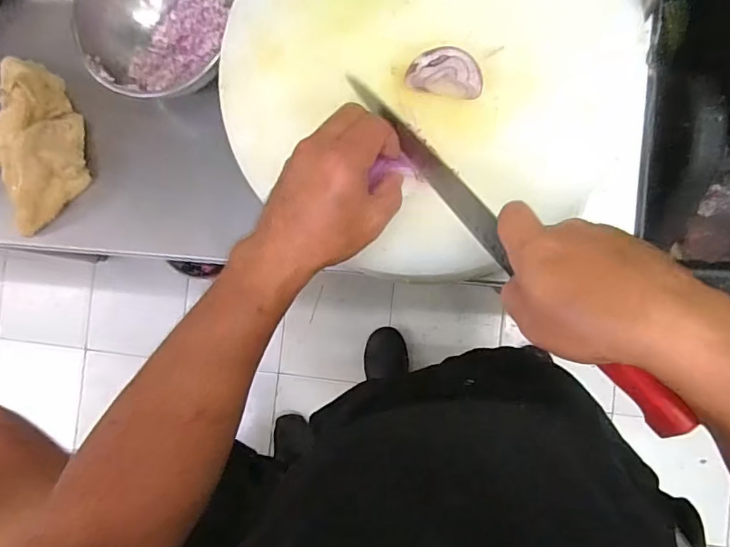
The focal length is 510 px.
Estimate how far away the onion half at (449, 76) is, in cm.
42.4
